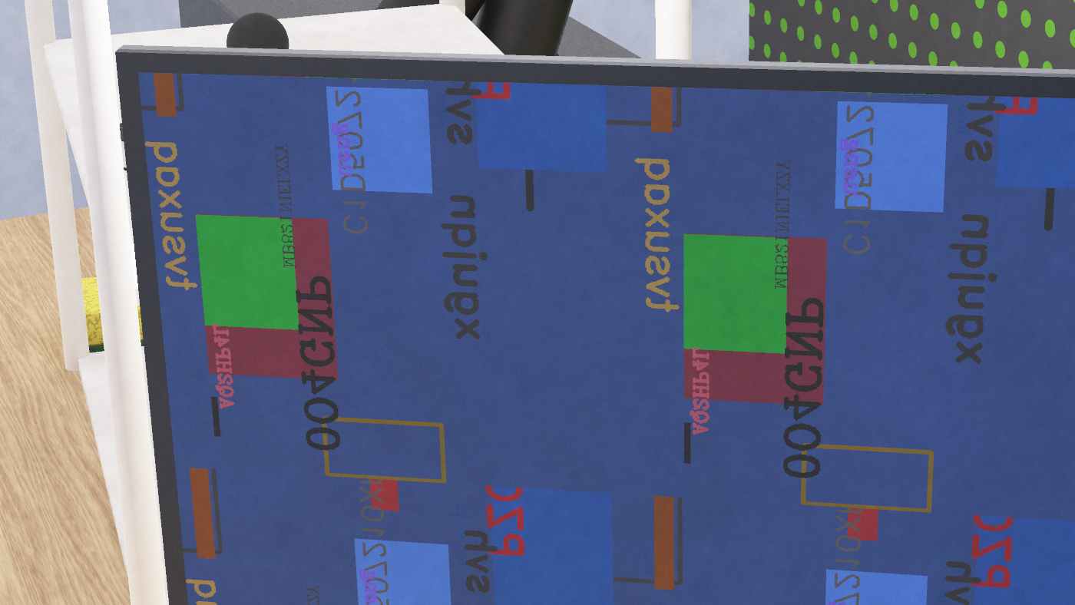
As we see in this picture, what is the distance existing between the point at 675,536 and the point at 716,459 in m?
0.040

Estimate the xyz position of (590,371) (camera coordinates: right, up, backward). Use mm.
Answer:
(21, -28, -917)

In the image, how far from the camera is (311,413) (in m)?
0.947

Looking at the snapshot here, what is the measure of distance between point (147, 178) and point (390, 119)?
10.7 centimetres

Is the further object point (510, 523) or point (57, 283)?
point (57, 283)

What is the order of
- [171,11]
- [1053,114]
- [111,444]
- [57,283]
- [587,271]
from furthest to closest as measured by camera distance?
[171,11], [57,283], [111,444], [587,271], [1053,114]

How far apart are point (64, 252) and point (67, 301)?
37 mm

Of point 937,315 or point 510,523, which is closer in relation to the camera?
point 937,315

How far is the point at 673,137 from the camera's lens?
874 mm

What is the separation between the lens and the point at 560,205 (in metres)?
0.893

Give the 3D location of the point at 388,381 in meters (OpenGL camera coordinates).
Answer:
(-0.061, -0.032, -0.935)

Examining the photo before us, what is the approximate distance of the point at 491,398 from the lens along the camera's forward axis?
930mm

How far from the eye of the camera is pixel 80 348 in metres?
1.631

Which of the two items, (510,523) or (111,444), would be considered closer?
(510,523)

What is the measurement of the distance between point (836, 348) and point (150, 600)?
0.441 m

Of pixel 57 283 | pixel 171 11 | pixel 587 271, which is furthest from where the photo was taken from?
pixel 171 11

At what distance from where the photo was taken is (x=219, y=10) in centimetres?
294.5

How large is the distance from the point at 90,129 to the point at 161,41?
483mm

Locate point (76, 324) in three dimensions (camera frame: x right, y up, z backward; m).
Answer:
(-0.328, -0.016, -1.624)

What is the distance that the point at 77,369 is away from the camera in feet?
5.368

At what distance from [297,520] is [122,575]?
41.4 cm

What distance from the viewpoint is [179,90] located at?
90.4 cm

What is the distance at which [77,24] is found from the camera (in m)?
1.058
